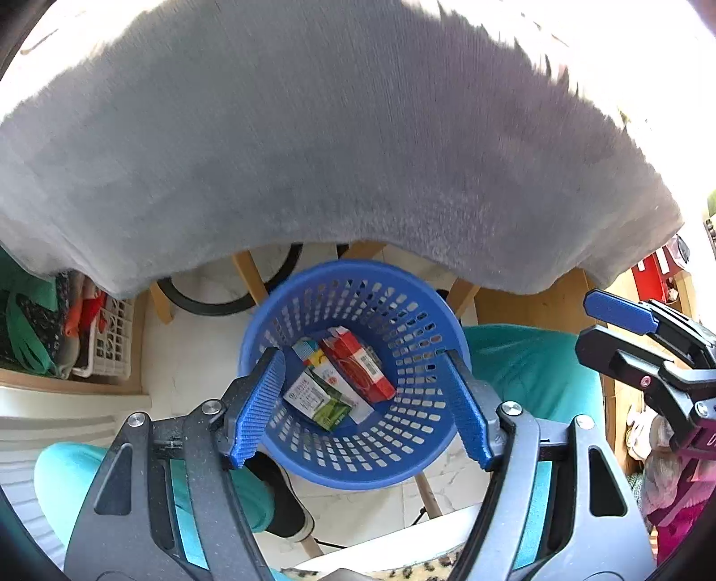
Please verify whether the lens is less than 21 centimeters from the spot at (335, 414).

no

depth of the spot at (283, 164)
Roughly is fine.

12 centimeters

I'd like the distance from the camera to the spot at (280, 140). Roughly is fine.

11 centimeters

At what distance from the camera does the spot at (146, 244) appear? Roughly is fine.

15 centimeters

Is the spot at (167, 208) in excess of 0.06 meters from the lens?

yes

